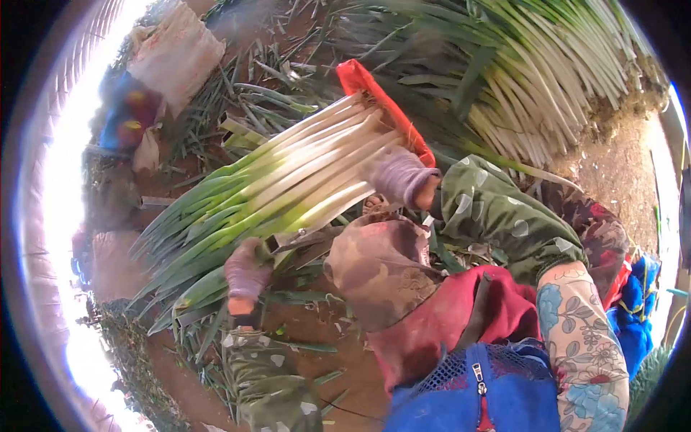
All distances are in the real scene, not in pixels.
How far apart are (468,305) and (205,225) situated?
58.9 centimetres

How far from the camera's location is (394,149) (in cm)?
38.6

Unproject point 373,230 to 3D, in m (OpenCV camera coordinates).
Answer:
(0.017, 0.014, 0.303)

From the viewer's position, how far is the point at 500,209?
0.234 m

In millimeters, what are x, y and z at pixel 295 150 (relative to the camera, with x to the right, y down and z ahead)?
(-146, -155, 463)

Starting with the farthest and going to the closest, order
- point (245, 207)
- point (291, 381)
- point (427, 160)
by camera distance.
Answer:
point (245, 207)
point (427, 160)
point (291, 381)

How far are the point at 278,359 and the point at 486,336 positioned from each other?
1.204ft

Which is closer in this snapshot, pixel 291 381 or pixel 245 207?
pixel 291 381

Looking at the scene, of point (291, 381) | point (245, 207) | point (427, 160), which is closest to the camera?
point (291, 381)

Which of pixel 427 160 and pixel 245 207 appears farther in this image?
pixel 245 207

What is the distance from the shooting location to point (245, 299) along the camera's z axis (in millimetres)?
345

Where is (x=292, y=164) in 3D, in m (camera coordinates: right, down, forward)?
(-0.148, -0.120, 0.453)

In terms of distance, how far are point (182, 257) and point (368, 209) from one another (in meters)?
0.568

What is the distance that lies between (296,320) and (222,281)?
1.535 ft

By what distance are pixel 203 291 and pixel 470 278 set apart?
0.559 metres

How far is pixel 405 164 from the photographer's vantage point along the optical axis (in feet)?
1.147

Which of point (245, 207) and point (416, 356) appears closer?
point (416, 356)

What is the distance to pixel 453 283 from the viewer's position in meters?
0.319

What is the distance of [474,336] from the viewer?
292mm

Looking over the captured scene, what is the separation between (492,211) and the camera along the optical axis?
0.243 m

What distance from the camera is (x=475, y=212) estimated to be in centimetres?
26.1

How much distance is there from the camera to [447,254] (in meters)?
0.659

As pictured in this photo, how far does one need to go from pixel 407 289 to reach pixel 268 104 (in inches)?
38.71
